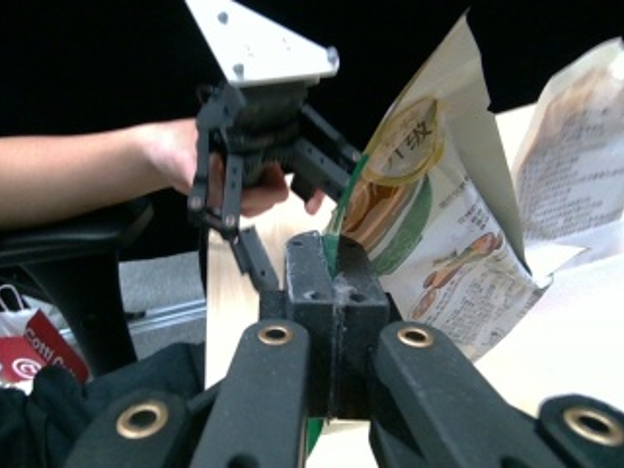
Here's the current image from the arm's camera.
Which one is less deep in the scene, the spot at <322, 307> or the spot at <207, 28>?
spot at <322, 307>
Which one is less deep in the scene, the spot at <45, 41> or the spot at <164, 275>?
spot at <45, 41>
Which one is less deep in the scene, the spot at <260, 287> or the spot at <476, 289>?
spot at <476, 289>
Camera-to-spot at <365, 285> range? Give it in centimetres. Leave out the unit.
8.5
Measure the spot at <164, 275> to the spot at <365, 285>, straight line. Give it in centimetres. Leave out the unit.
148.9
So how far is the spot at <207, 28> from the spot at <322, 307>? Give it in centimetres. Leave out the unit.
19.9
If you measured straight from the spot at <476, 289> to the spot at <260, 287> with a ruler, what would you get? Give it in centimetres. Leave out the unit.
10.9
